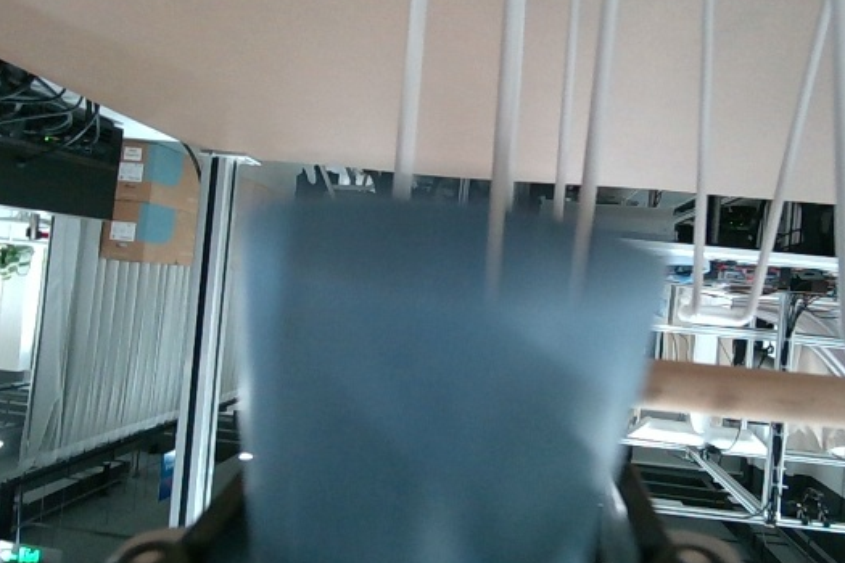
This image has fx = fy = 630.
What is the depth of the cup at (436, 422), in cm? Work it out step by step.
True size ≈ 6.4 cm
Edge pixels: (242, 422), (625, 422)
Size in pixels = 625 - 242 = 383 px
Depth = focal length · true size / size in pixels = 630 · 6.4 / 383 = 10.5 cm
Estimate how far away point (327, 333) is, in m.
0.094
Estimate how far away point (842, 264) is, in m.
0.172
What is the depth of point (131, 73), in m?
0.521
